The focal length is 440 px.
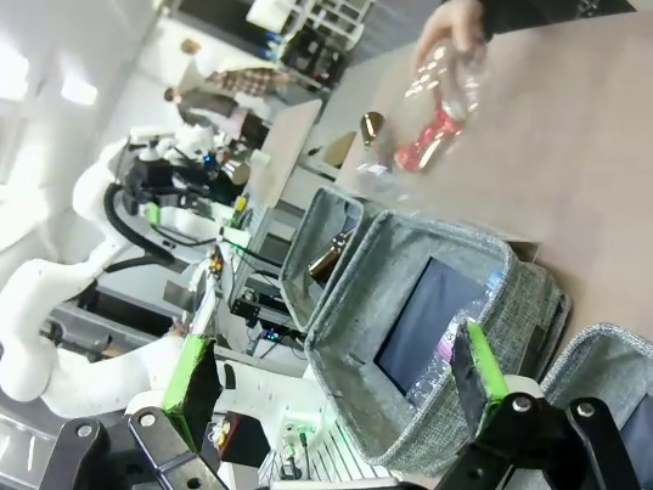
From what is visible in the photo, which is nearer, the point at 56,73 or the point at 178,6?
the point at 56,73

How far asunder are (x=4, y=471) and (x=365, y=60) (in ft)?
16.486

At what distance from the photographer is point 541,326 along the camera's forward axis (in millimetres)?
344

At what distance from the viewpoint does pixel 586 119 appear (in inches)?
15.92

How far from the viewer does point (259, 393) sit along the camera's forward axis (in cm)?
93.2

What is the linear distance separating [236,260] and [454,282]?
1927mm

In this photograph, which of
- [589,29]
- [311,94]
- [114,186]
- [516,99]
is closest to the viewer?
[589,29]

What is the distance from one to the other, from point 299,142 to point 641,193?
194.8 cm

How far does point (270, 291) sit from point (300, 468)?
158.9cm

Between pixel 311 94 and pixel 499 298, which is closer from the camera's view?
pixel 499 298

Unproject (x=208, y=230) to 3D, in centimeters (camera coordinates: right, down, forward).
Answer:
(-64.7, -7.9, 237.8)

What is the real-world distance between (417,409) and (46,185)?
4.229 m

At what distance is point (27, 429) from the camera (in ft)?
9.816

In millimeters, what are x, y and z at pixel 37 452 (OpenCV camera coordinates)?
(-2468, 1797, 2938)

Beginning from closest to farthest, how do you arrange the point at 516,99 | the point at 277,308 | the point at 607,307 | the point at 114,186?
the point at 607,307, the point at 516,99, the point at 114,186, the point at 277,308

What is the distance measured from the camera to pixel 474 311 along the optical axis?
469mm

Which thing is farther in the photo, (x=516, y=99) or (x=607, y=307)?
(x=516, y=99)

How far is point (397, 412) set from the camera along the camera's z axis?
483mm

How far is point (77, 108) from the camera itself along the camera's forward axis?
366.5 centimetres

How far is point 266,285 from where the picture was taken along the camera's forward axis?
2.442 m

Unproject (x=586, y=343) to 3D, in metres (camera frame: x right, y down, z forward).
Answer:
(0.169, 0.064, 0.249)

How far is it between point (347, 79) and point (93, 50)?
256.7 centimetres

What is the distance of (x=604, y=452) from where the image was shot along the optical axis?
8.3 centimetres
